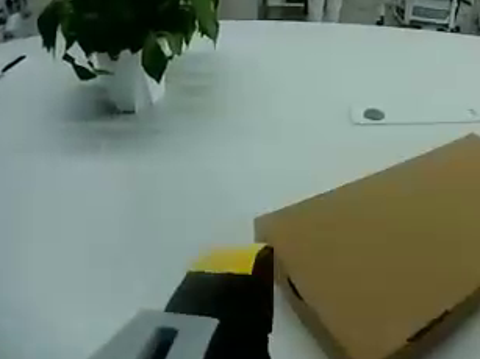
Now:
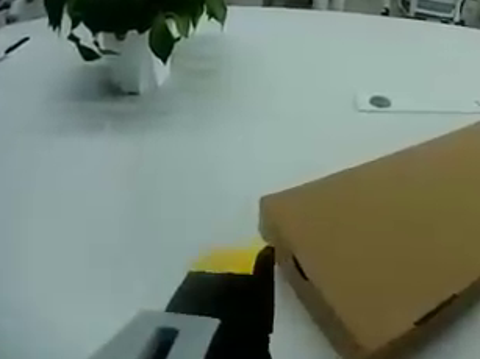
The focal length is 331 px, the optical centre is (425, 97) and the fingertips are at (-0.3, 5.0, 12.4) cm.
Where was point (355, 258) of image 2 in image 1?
[349, 275]
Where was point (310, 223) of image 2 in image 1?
[304, 242]
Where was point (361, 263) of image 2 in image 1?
[355, 280]
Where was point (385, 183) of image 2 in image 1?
[377, 199]
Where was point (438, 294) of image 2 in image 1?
[432, 310]
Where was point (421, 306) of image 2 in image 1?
[414, 323]
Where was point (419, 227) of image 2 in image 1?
[412, 243]
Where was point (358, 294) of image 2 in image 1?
[352, 311]
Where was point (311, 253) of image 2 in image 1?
[305, 273]
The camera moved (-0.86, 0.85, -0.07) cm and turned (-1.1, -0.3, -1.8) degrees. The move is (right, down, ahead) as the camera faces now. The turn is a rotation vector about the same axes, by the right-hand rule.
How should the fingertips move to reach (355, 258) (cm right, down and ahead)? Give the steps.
Match in image 1: (349, 275)
Lens distortion: too large to triangulate
Depth by eye ≈ 22.1 cm
Right of the camera ≈ -5.2 cm
Down from the camera ≈ 11.9 cm
From the fingertips = (right, down, depth) - fingertips = (-5.2, 11.9, 22.1) - (-0.3, 5.0, 12.4) = (-4.9, 6.9, 9.7) cm
Between the fingers? no
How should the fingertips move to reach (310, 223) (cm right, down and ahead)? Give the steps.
Match in image 1: (304, 242)
Lens distortion: too large to triangulate
Depth by eye ≈ 23.7 cm
Right of the camera ≈ -9.1 cm
Down from the camera ≈ 10.0 cm
From the fingertips = (right, down, depth) - fingertips = (-9.1, 10.0, 23.7) - (-0.3, 5.0, 12.4) = (-8.8, 5.0, 11.3) cm
Between the fingers? no
